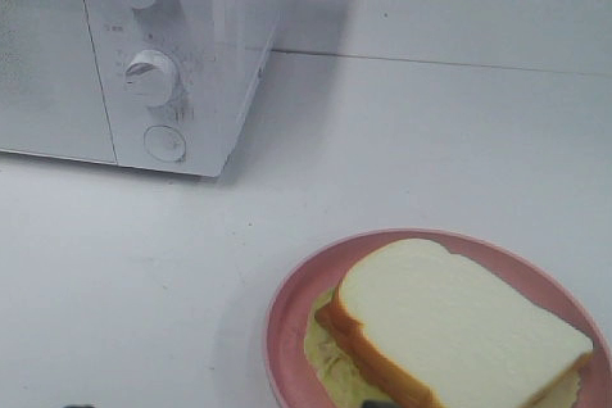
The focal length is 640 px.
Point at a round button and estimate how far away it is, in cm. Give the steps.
Pixel: (163, 140)
Opposite edges: (144, 144), (185, 144)
Span in the image = 185 - 144 = 41 px
Real span ~ 3.5 cm
Distance = focal length * real span / span in the image = 640 * 3.5 / 41 = 54.6 cm
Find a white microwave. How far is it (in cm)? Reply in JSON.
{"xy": [143, 84], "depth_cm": 46.7}
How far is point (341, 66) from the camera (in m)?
0.690
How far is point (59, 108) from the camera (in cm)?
52.4
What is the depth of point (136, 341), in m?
0.447
